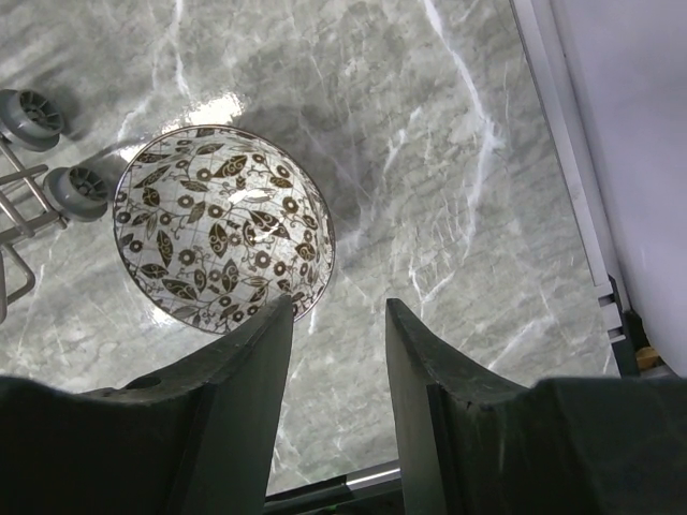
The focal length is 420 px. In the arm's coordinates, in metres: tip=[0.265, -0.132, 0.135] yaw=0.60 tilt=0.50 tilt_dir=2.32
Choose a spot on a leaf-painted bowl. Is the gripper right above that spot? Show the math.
Leaf-painted bowl: pixel (222, 224)
Going straight down, the gripper lands at: (361, 208)
Offset right in the image ≈ -0.087 m
Offset up in the image ≈ -0.008 m
Image right, in the arm's axes = (cos(yaw), sin(yaw)) = (cos(0.60), sin(0.60)) = (0.825, 0.565)
Image up, in the arm's axes = (-sin(yaw), cos(yaw)) = (-0.565, 0.825)
Move = offset right · image right + offset up · image up = -0.087 · (0.825, 0.565) + (-0.008) · (-0.565, 0.825) = (-0.067, -0.056) m
Target = tip + move = (0.265, -0.132) + (-0.067, -0.056) = (0.198, -0.188) m
Length of the move = √((-0.067)² + (-0.056)²) = 0.087 m
Lined up (within 0.02 m)? 0.087 ≥ 0.02, so no
